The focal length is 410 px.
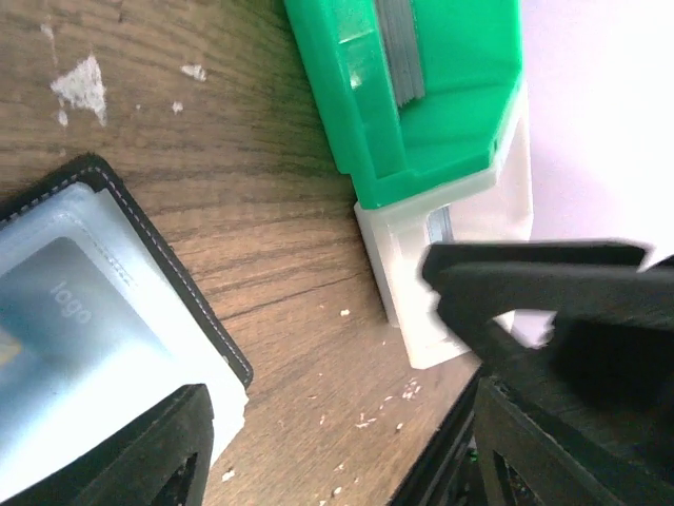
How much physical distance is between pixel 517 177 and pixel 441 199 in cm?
16.7

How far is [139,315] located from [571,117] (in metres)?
0.623

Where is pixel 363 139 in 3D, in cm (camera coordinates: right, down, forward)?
(1.0, -5.3, 18.6)

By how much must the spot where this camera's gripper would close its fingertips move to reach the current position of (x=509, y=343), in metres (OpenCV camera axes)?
(0.041, -0.013, 0.006)

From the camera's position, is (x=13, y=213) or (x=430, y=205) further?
(x=430, y=205)

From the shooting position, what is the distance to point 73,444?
0.338 ft

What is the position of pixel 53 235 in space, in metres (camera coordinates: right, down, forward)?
(-0.068, -0.005, 0.096)

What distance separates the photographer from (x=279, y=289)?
0.192m

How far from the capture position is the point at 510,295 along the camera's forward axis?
0.096 m

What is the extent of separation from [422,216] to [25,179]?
0.164 m

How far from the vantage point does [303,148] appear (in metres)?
0.205

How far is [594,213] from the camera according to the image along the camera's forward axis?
60.2 cm

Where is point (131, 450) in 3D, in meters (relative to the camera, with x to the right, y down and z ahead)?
(-0.032, 0.030, 0.063)

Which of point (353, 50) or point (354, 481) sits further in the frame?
point (354, 481)

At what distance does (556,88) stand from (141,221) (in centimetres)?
60.0

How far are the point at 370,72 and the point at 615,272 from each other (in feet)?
0.411

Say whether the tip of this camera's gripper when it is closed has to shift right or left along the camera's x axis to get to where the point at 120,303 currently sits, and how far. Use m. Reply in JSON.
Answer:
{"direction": "left", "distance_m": 0.060}

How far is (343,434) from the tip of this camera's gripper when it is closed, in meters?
0.168

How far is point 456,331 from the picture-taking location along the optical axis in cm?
10.2

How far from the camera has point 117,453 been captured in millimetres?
62

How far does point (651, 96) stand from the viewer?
0.505m

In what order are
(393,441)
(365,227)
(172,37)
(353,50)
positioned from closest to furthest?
(172,37) → (353,50) → (365,227) → (393,441)

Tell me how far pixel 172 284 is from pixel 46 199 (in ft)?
0.146

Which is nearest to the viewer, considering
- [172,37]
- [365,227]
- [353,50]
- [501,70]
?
[172,37]

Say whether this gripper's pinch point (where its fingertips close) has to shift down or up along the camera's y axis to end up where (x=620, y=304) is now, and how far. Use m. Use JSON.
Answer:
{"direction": "up", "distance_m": 0.025}

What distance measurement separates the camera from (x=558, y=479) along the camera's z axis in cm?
6.0
